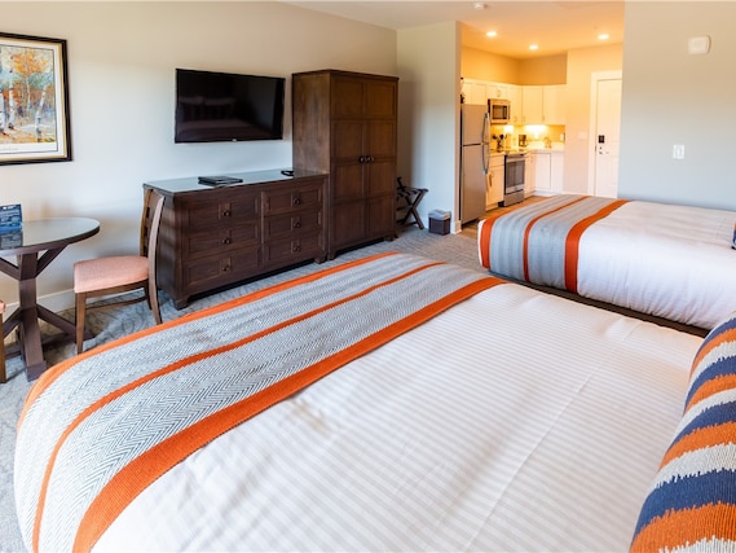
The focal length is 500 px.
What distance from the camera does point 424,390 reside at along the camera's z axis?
128 cm

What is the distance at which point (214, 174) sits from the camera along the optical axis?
4607mm

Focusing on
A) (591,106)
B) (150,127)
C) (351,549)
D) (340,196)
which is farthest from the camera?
(591,106)

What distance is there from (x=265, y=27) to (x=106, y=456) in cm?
468

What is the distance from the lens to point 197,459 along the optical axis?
3.28 ft

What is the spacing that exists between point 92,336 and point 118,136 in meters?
1.60

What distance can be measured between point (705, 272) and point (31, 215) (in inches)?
170

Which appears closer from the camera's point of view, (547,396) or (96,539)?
(96,539)

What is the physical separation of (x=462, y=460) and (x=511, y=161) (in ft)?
25.9

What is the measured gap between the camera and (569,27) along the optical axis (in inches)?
251

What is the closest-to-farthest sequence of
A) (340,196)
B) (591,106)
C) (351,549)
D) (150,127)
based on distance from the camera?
(351,549) < (150,127) < (340,196) < (591,106)

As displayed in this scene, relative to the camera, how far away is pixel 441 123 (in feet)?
20.4

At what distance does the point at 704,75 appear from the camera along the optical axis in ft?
13.4

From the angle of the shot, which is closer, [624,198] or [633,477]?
[633,477]

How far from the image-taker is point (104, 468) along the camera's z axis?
38.6 inches

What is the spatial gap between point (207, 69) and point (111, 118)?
991 mm

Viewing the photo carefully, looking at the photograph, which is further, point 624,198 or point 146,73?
point 624,198

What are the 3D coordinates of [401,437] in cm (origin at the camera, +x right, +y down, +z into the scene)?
(7, 35, 109)

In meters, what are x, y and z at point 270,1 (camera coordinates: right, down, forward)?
(-0.94, -2.64, 4.76)

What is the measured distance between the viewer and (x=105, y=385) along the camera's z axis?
1242 mm

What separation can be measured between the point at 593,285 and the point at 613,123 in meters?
5.87

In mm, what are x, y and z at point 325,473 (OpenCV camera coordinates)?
(-84, 384, 970)

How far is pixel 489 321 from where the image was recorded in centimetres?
171
